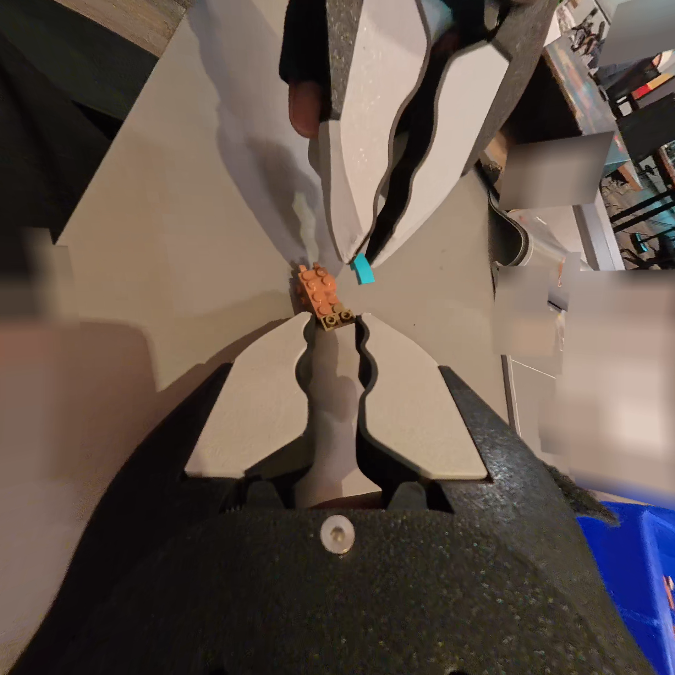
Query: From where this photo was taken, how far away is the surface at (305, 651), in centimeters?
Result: About 3.8 cm
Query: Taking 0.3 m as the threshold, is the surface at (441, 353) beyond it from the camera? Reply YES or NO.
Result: NO
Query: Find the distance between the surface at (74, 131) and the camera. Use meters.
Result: About 0.187 m
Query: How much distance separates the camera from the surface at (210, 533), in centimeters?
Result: About 4.9 cm
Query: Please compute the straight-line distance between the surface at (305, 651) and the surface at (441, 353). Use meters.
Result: About 0.195 m
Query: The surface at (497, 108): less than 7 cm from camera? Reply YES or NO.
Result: NO
